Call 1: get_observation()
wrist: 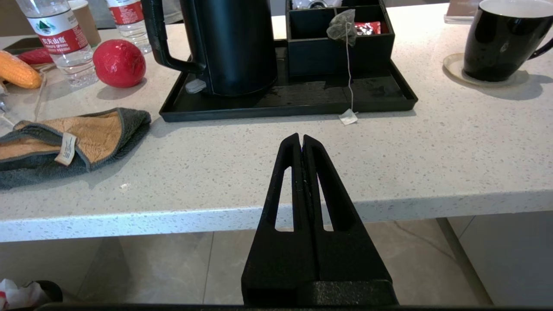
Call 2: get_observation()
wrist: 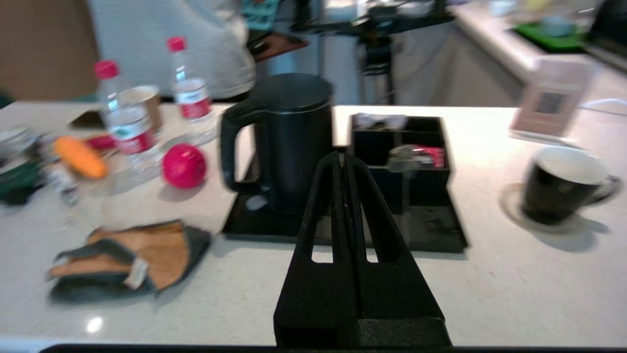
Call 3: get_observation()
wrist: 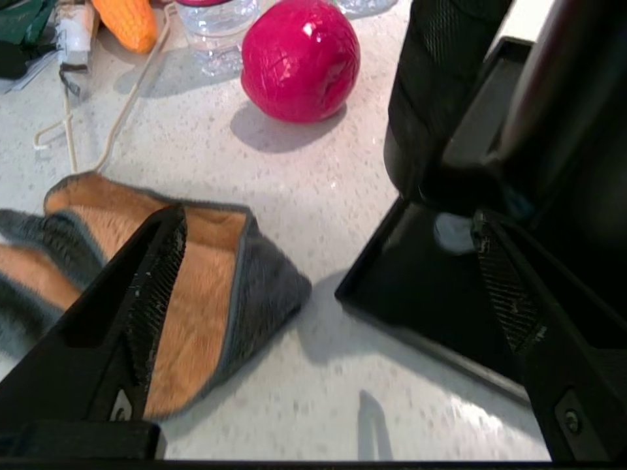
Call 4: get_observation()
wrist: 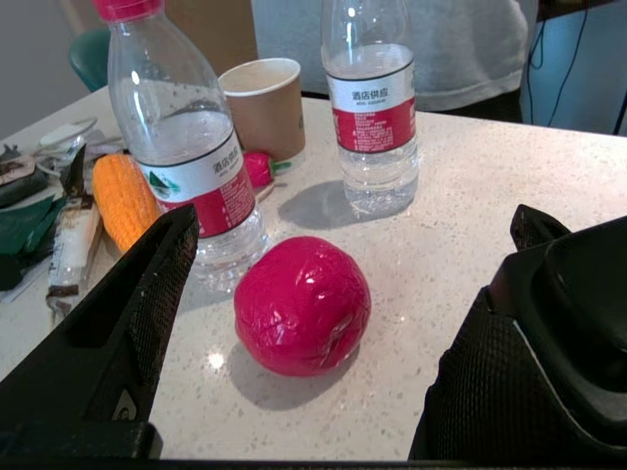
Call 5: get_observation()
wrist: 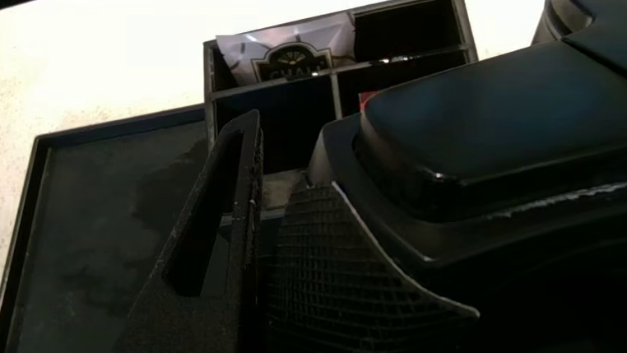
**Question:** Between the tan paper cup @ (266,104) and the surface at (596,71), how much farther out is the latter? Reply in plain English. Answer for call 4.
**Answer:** Measured from the camera, the surface at (596,71) sits behind the tan paper cup @ (266,104) by 95.6 centimeters.

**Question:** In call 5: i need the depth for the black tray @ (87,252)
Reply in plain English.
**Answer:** Measured from the camera, the black tray @ (87,252) is 40.3 centimeters away.

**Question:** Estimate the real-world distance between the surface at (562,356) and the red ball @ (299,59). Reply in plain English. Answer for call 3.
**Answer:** The distance from the surface at (562,356) to the red ball @ (299,59) is 22.3 centimeters.

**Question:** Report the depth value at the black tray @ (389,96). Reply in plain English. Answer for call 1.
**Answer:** The distance between the lens and the black tray @ (389,96) is 40.8 centimeters.

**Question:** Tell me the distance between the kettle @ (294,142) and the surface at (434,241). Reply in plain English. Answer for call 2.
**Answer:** The kettle @ (294,142) and the surface at (434,241) sit about 25.0 centimeters from each other.

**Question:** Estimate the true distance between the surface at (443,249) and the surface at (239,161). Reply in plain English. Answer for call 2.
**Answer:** distance from the surface at (443,249) to the surface at (239,161) is roughly 40.1 centimeters

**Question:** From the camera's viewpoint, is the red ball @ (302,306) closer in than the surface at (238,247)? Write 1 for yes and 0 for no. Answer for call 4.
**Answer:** 1

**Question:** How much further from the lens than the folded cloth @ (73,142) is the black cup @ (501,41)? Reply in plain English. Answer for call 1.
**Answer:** The depth gap between the folded cloth @ (73,142) and the farther black cup @ (501,41) is 5.0 centimeters.

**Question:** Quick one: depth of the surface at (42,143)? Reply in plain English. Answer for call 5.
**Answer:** Seen from the camera, the surface at (42,143) lies at a depth of 45.7 centimeters.

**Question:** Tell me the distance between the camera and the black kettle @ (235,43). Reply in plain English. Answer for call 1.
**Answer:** The black kettle @ (235,43) sits 38.9 centimeters from the camera.

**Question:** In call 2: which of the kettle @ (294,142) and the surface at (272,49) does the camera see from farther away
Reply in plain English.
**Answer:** Between the kettle @ (294,142) and the surface at (272,49), the object deeper in the scene is the surface at (272,49).

